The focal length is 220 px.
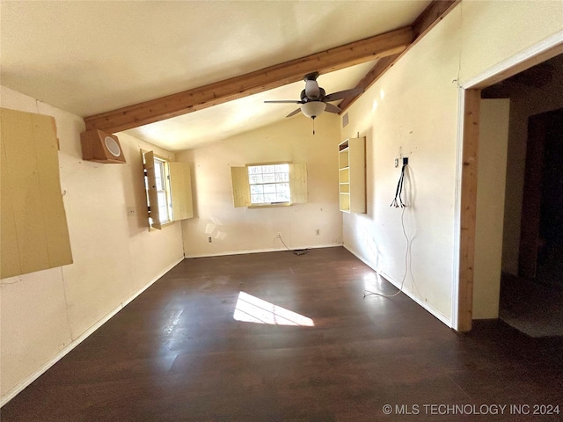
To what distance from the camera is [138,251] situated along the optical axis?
3.27 m

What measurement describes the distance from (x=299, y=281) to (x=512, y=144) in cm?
362

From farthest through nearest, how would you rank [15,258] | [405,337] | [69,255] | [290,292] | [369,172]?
[369,172] → [290,292] → [405,337] → [69,255] → [15,258]

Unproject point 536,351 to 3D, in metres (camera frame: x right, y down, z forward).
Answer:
(2.05, 1.13, 1.73)

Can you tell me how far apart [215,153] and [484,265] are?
4853 mm

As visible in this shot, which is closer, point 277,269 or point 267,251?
point 277,269

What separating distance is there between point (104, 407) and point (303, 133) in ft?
16.6

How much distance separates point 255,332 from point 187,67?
265cm

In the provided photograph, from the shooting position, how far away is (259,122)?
4559 mm

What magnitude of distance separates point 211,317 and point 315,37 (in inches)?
127

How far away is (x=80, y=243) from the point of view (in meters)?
2.27

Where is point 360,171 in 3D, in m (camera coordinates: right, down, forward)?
(1.41, -0.70, 3.86)

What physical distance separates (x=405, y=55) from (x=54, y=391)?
4.66 metres

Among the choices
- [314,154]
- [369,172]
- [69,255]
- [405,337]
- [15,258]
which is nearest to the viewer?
[15,258]

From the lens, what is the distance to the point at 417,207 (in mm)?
2527

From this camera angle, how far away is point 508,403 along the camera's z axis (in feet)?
4.47

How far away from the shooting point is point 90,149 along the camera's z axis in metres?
2.31

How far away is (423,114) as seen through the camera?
2.35 metres

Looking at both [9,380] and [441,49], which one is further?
[441,49]

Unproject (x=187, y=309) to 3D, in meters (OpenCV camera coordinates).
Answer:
(-1.18, 1.24, 2.71)

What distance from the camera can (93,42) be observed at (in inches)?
56.5

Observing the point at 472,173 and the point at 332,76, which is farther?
the point at 332,76

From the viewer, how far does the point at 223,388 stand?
157cm
